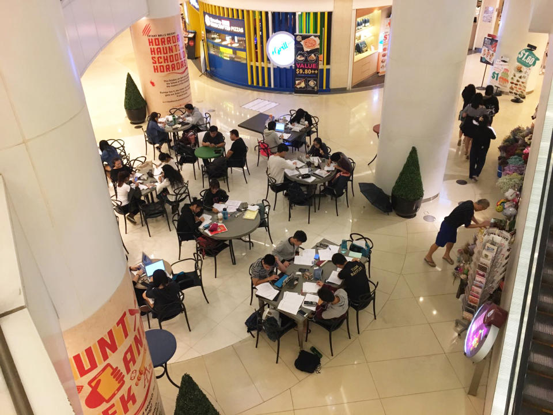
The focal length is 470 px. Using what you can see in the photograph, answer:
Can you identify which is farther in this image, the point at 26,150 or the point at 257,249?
the point at 257,249

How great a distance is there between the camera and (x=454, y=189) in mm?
9844

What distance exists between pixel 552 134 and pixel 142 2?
952 cm

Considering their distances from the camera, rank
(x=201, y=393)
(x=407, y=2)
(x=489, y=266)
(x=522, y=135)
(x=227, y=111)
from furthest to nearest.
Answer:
1. (x=227, y=111)
2. (x=522, y=135)
3. (x=407, y=2)
4. (x=489, y=266)
5. (x=201, y=393)

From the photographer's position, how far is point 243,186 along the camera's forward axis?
10.2m

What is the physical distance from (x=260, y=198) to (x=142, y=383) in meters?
5.71

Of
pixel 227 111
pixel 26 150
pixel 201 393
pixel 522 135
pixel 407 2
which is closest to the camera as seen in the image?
pixel 26 150

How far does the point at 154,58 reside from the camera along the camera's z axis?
1220 centimetres

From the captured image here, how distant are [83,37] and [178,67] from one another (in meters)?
4.77

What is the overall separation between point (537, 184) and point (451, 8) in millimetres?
3747

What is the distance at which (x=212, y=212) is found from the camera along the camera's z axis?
26.2 ft

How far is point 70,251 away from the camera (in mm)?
3248

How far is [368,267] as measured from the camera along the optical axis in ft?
24.2

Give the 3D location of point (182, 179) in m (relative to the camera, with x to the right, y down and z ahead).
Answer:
(-1.82, -0.54, 9.04)

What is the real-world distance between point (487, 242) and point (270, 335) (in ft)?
10.0

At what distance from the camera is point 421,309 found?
702 cm

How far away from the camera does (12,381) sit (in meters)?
1.92

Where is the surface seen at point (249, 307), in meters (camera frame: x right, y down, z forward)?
(-0.42, 1.53, 7.15)

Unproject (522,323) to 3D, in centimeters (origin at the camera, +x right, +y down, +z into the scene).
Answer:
(219, 103, 416)

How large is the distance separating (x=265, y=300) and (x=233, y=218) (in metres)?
1.97

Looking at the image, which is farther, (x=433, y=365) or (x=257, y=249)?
(x=257, y=249)

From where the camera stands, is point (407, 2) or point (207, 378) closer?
point (207, 378)

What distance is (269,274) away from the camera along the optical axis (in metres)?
6.65
